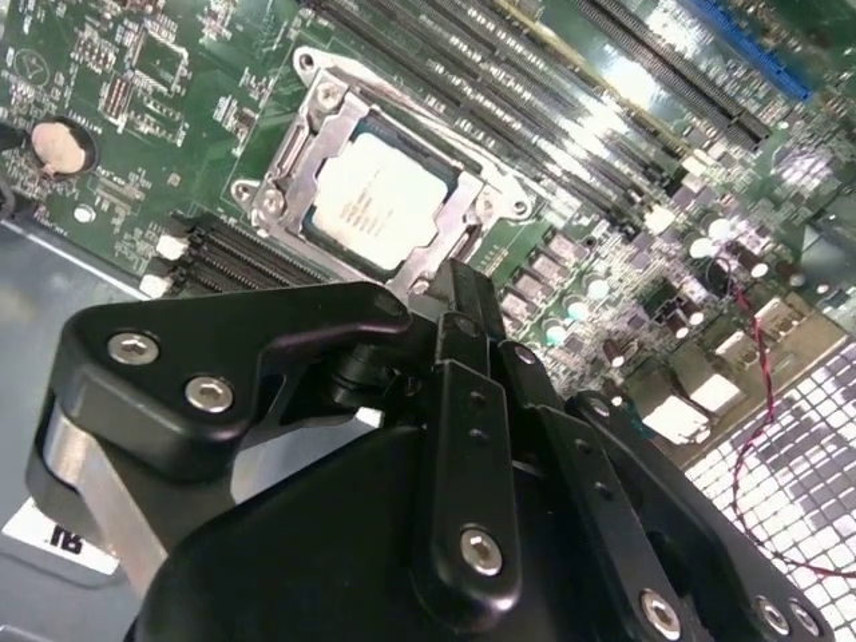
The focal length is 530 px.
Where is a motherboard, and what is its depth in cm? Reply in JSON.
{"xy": [639, 161], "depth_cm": 19.5}
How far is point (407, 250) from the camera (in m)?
0.213
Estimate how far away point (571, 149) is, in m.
0.196
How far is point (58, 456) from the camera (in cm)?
7.2
